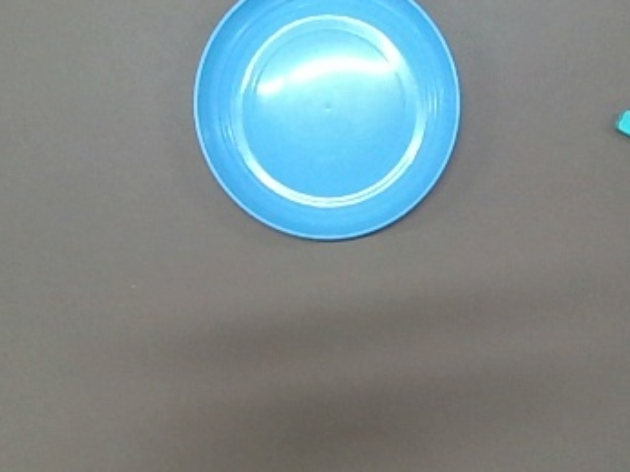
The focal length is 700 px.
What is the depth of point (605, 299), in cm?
56.7
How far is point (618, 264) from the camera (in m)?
0.56
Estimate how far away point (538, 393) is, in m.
0.58
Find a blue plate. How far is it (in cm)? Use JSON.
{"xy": [326, 78], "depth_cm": 53.6}
